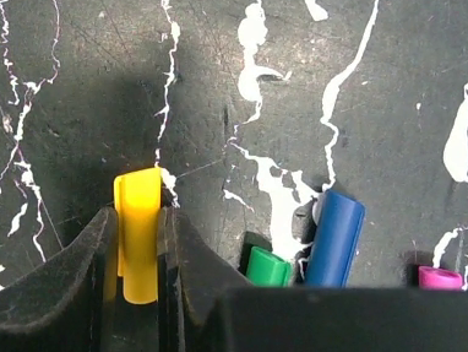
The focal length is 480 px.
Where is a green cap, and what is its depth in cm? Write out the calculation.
Position in the image: (267, 269)
Edges: (249, 264), (290, 274)
Span in pixels = √((290 - 249)² + (274 - 264)²) = 42 px
Real span ≈ 1.3 cm
Distance = focal length · real span / span in pixels = 480 · 1.3 / 42 = 14.9 cm
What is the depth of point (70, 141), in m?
0.15
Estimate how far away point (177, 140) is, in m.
0.15
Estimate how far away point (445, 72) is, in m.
0.15
